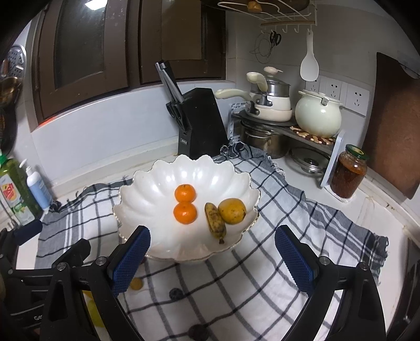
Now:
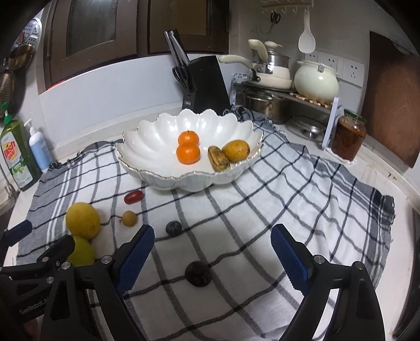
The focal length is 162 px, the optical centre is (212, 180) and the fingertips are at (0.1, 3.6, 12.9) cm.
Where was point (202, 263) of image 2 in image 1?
[201, 325]
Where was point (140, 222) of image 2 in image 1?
[146, 285]
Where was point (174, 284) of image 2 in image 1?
[179, 338]
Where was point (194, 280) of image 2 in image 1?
[195, 338]
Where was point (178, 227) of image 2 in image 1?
[180, 295]
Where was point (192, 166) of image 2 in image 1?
[189, 226]
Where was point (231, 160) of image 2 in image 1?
[227, 223]
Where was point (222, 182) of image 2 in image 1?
[219, 250]
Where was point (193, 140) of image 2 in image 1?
[190, 198]
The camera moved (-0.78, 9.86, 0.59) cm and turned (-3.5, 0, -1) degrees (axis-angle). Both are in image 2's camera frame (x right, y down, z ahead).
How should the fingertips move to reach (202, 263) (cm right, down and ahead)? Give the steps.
Same point in image 1: (201, 325)
Lens distortion: too large to triangulate
Depth ≈ 15.7 cm
Right of the camera ≈ -1.0 cm
Down from the camera ≈ 8.8 cm
Offset = (right, down, depth) − fingertips = (-1.0, 8.8, 15.7) − (0.1, 3.6, 12.9) = (-1.1, 5.2, 2.8) cm
Between the fingers? no
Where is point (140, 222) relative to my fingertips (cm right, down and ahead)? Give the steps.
Same point in image 1: (146, 285)
Lens distortion: too large to triangulate
Depth ≈ 21.6 cm
Right of the camera ≈ -10.5 cm
Down from the camera ≈ 6.1 cm
Offset = (right, down, depth) − fingertips = (-10.5, 6.1, 21.6) − (0.1, 3.6, 12.9) = (-10.6, 2.5, 8.7) cm
Between the fingers? no
